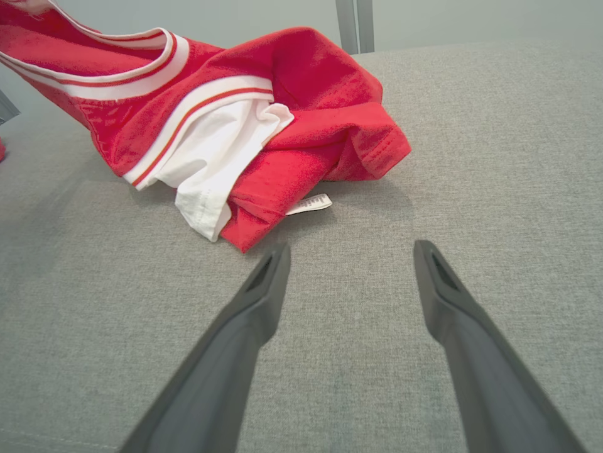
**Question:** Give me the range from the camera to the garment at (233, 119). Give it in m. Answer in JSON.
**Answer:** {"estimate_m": 0.234}

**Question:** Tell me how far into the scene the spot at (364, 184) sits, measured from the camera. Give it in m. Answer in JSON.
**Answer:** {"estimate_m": 0.238}

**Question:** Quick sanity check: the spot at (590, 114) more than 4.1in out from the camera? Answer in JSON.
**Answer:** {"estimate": true}

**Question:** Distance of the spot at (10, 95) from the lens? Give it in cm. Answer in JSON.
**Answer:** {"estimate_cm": 93.3}

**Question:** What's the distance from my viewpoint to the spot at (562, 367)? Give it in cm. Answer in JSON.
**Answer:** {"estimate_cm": 14.5}

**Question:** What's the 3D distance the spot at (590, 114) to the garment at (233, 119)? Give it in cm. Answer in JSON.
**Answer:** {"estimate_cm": 30.3}

